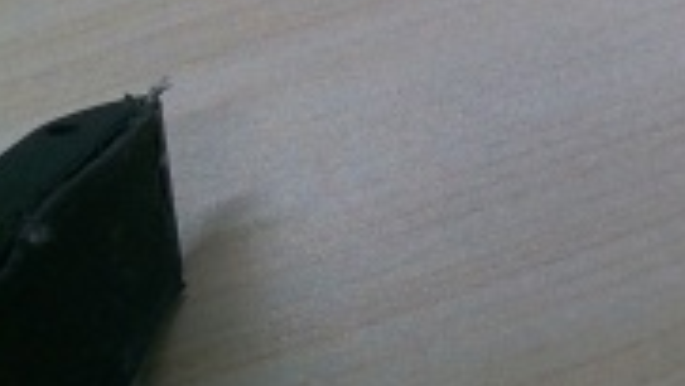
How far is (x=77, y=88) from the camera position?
118mm

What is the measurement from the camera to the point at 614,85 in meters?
0.104

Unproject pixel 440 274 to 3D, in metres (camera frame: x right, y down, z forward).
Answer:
(0.012, 0.010, 0.100)

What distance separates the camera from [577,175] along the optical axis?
0.332 feet

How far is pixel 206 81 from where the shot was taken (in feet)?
0.377

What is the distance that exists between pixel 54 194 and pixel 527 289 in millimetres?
53

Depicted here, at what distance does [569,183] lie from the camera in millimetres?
101

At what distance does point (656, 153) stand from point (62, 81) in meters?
0.080

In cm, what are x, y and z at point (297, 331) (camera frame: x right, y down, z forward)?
(-0.5, 1.6, 10.1)

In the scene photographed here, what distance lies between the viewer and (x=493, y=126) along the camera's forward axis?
0.345ft

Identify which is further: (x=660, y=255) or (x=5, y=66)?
(x=5, y=66)

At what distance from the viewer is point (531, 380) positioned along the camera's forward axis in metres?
0.094

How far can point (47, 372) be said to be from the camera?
0.243 ft

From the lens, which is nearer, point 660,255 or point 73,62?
point 660,255

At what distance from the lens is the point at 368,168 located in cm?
10.7

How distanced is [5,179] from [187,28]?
0.048m

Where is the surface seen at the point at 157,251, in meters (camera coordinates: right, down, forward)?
(-0.018, 0.006, 0.088)

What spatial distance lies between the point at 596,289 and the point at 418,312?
21mm

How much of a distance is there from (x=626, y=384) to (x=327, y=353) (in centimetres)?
3.4

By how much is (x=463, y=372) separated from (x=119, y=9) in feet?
0.228
